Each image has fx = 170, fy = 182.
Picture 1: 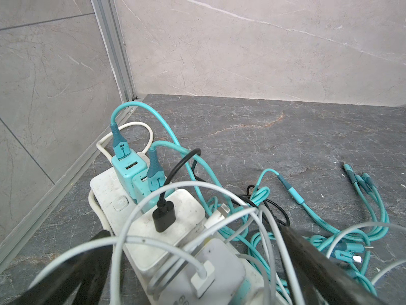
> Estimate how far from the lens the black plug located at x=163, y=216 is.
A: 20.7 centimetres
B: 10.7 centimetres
B
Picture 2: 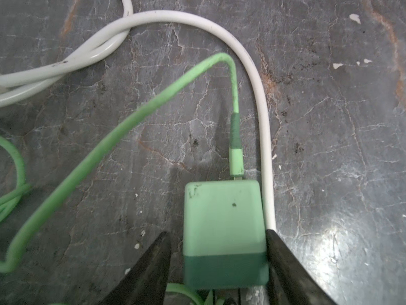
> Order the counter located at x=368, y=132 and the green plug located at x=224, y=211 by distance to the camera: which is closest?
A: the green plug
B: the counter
A
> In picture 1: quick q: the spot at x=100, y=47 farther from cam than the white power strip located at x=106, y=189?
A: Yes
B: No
A
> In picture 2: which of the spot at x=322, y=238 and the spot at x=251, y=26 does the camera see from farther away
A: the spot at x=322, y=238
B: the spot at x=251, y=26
B
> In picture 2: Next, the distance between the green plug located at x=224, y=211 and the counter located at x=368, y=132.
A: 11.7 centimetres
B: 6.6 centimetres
A
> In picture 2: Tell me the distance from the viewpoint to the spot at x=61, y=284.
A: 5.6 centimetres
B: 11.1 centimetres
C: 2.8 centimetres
B
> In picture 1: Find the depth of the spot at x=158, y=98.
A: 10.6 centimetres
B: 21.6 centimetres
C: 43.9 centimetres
C
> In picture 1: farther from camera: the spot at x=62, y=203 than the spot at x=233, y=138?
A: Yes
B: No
B
